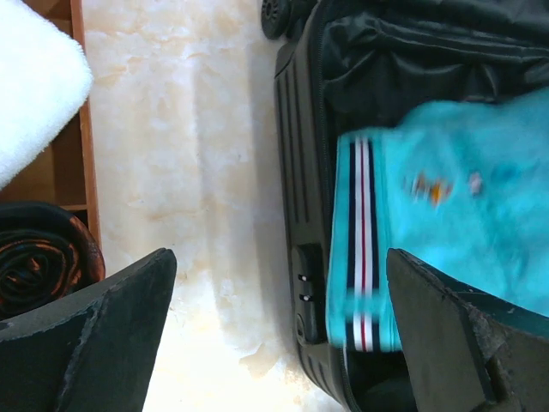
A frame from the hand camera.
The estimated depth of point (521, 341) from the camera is 2.6 in.
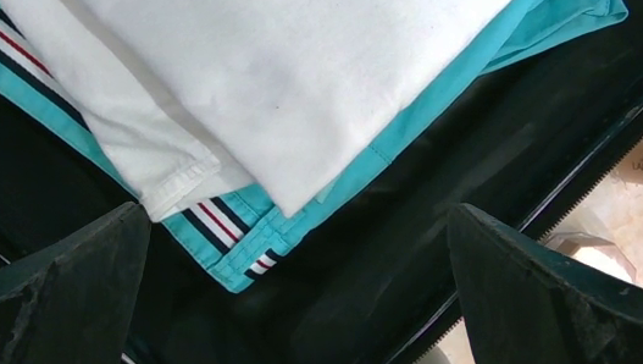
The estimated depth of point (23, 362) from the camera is 3.2 in.
